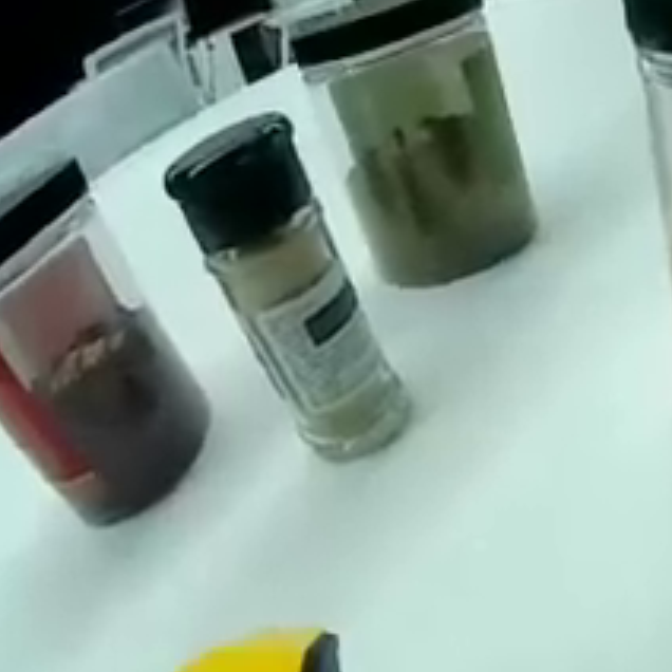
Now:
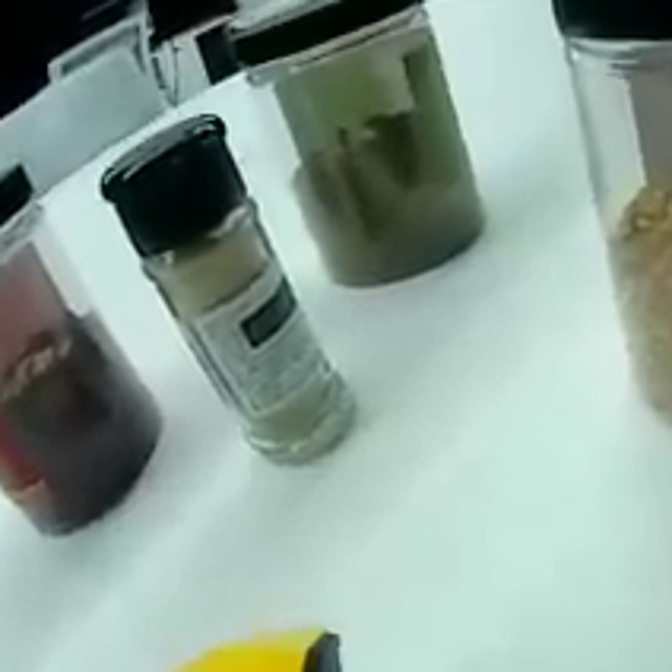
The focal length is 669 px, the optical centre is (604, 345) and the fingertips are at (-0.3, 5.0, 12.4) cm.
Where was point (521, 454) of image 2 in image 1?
[579, 454]
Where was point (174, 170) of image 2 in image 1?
[241, 168]
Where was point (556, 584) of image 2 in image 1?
[611, 583]
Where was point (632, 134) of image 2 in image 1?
out of view
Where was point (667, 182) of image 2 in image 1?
out of view
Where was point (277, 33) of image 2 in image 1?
[333, 34]
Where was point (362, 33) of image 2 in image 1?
[422, 36]
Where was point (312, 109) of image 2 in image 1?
[369, 109]
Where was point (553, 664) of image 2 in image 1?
[603, 663]
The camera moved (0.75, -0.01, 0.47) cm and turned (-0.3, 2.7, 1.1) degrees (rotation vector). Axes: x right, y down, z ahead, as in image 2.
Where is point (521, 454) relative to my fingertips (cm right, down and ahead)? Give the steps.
Match in image 1: (579, 454)
Lens distortion: small
With the camera's turn undone = (579, 454) rotated by (0.3, -2.7, -1.1) degrees = (549, 451)
Parallax in x = 549 - 521 = 28 px
Pixels from centre = 549 - 604 = -55 px
Depth = (focal length × move right - pixels from centre × move ahead) / parallax = (669 × 0.75 - (-55) × 0.47) / 28 = (501.75 - (-25.85)) / 28 = 527.6 / 28 = 18.8 cm
Right of the camera = (x - centre x) × depth / focal length = (521 - 604) × 18.8 / 669 = -2.3 cm
Down from the camera = (y - centre y) × depth / focal length = (454 - 345) × 18.8 / 669 = 3.1 cm
Offset = (right, down, depth) - fingertips = (-2.3, 3.1, 18.8) - (-0.3, 5.0, 12.4) = (-2.0, -1.9, 6.4) cm
If I closed now, would that point be between the fingertips? no
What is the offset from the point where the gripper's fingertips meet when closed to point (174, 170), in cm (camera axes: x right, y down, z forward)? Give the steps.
Match in image 1: (241, 168)
Lens distortion: too large to triangulate
Depth ≈ 14.1 cm
Right of the camera ≈ -11.0 cm
Down from the camera ≈ -4.5 cm
Offset = (right, down, depth) - fingertips = (-11.0, -4.5, 14.1) - (-0.3, 5.0, 12.4) = (-10.7, -9.5, 1.7) cm
If I closed now, would that point be between the fingertips? no
